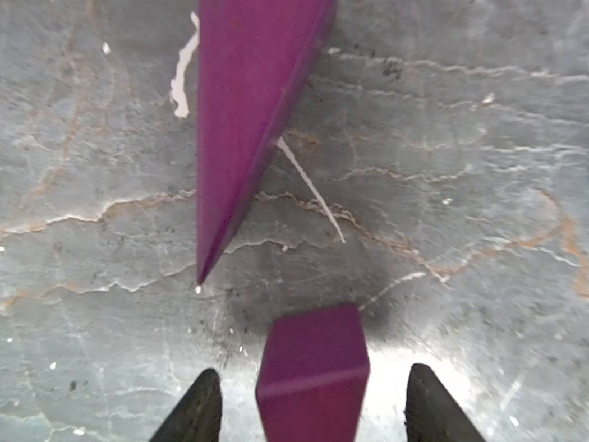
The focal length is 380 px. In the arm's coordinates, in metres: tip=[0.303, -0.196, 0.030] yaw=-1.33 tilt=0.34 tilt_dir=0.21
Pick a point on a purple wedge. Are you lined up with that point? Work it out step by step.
Purple wedge: at (312, 413)
Spot straight below the gripper: (313, 393)
Gap right in the image ≈ 0.000 m
Gap up in the image ≈ 0.007 m, ignoring height (the point only appears below the landing spot because of the viewpoint)
Image right, in the arm's axes = (cos(yaw), sin(yaw)) = (cos(-1.33), sin(-1.33)) = (0.238, -0.971)
Image up, in the arm's axes = (-sin(yaw), cos(yaw)) = (0.971, 0.238)
Move = gap right × image right + gap up × image up = 0.000 × (0.238, -0.971) + 0.007 × (0.971, 0.238) = (0.007, 0.002) m
New position = tip + move = (0.303, -0.196) + (0.007, 0.002) = (0.310, -0.194) m
Length of the move = √(0.007² + 0.002²) = 0.007 m
Lined up (within 0.02 m)? 0.007 < 0.02, so yes
